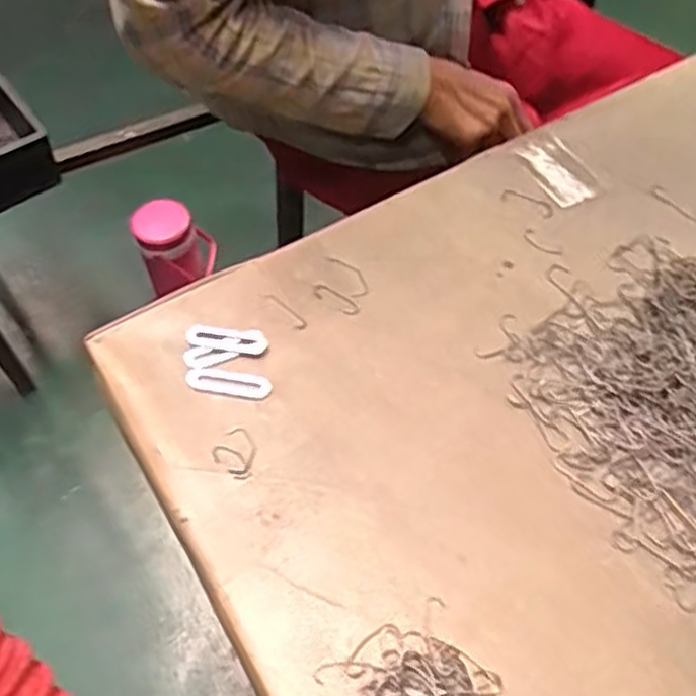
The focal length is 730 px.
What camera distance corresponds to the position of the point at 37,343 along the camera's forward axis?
1526 millimetres

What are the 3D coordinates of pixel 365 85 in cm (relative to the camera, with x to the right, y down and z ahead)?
(1.4, -21.4, 59.9)

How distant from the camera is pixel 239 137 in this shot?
1.711 metres

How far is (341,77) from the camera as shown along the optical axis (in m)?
0.583

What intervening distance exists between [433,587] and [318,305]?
21.1 cm

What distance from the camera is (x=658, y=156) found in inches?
24.24

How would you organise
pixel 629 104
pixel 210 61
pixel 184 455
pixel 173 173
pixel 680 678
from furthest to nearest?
pixel 173 173
pixel 629 104
pixel 210 61
pixel 184 455
pixel 680 678

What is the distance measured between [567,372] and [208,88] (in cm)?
34.6

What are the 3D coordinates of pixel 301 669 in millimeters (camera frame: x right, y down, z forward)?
(-25, 173, 395)

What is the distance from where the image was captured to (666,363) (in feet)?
1.594

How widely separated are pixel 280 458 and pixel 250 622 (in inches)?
3.89

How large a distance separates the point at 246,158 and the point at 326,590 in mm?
1491

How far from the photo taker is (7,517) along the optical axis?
1.266 m

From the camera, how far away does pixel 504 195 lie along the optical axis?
0.587m

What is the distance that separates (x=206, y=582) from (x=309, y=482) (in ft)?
0.273

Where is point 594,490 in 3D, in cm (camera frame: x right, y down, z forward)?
(15.1, 8.8, 45.0)

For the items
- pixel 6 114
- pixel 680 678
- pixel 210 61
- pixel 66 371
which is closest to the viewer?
pixel 680 678

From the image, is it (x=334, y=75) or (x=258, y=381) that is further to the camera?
(x=334, y=75)

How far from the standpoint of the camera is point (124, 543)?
1249 millimetres

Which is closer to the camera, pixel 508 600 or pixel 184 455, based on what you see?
pixel 508 600

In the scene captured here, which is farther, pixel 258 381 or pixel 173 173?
pixel 173 173

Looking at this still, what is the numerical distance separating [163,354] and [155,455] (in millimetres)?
76

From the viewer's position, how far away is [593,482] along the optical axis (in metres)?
0.453
